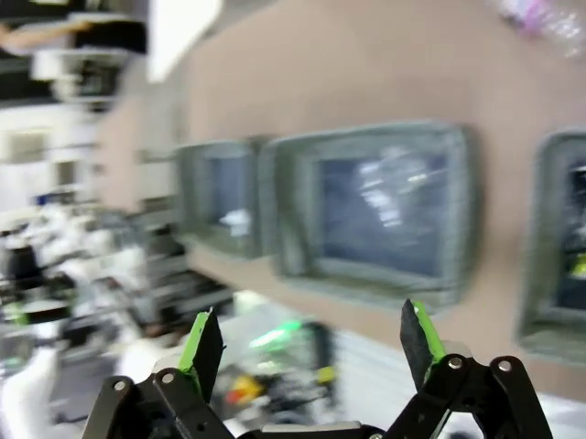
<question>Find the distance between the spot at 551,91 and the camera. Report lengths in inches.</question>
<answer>About 10.5 inches from the camera.</answer>
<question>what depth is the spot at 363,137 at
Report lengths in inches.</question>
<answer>Depth: 17.6 inches.</answer>
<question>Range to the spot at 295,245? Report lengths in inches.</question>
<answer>The spot at 295,245 sits about 21.1 inches away.</answer>
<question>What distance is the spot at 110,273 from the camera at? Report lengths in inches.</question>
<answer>I'd estimate 61.8 inches.</answer>
